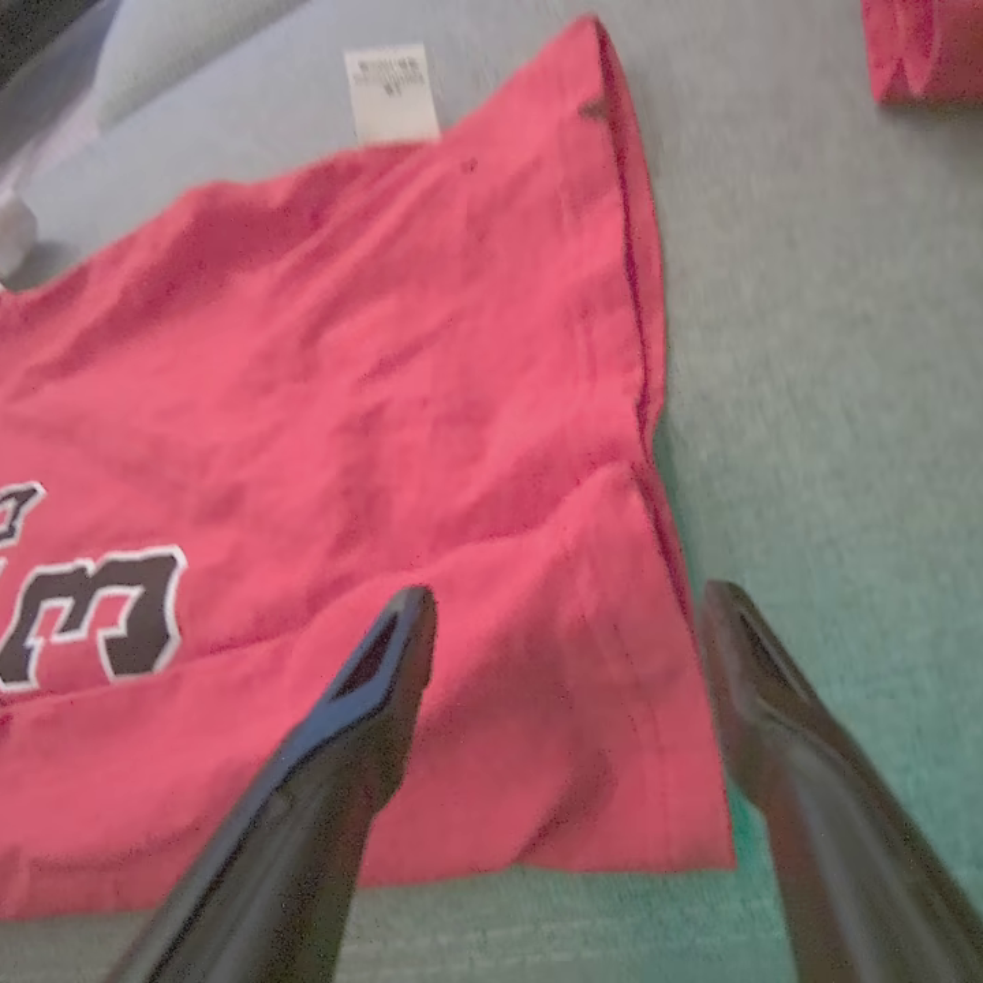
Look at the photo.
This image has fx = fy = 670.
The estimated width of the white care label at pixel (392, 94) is 2.7 centimeters.
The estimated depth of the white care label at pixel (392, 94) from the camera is 22.3 centimeters.
